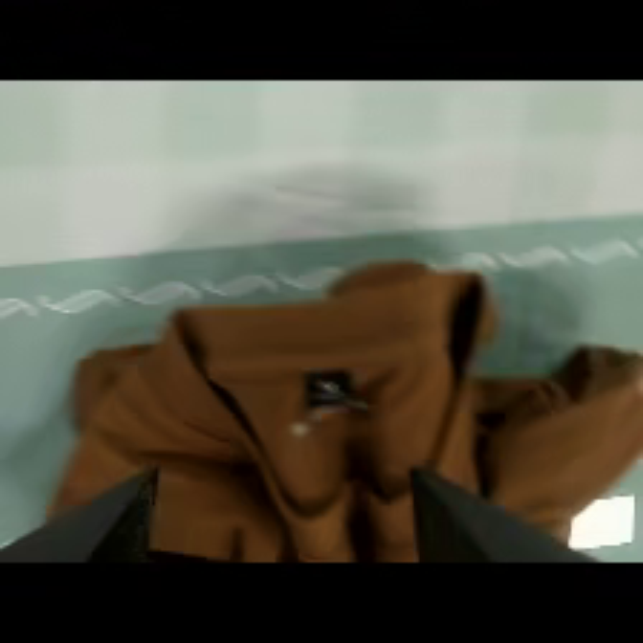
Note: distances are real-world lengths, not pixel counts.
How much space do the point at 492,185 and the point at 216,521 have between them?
0.206m

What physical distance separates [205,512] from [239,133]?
16.7 centimetres

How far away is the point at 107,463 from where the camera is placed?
0.899 ft

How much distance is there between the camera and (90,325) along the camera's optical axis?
0.310 meters

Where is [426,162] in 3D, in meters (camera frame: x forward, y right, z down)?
(0.314, 0.070, -0.093)

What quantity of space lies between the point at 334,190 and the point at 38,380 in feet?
0.547

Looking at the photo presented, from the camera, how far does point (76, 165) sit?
0.288 m

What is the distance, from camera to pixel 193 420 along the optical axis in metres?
0.266

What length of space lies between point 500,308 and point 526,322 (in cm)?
1.8

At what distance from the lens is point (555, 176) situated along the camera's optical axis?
1.069 ft

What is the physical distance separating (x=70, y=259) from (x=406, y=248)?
0.160 metres

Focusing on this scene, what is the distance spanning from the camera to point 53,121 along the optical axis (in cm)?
28.1

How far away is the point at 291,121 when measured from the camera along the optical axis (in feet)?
0.977

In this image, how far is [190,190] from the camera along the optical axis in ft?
0.982

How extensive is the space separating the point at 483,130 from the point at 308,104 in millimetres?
86

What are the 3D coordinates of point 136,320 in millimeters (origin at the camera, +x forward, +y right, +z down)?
(314, -68, -18)

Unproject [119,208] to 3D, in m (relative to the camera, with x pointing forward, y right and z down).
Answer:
(0.296, -0.072, -0.067)

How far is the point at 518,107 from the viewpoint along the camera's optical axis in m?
0.312
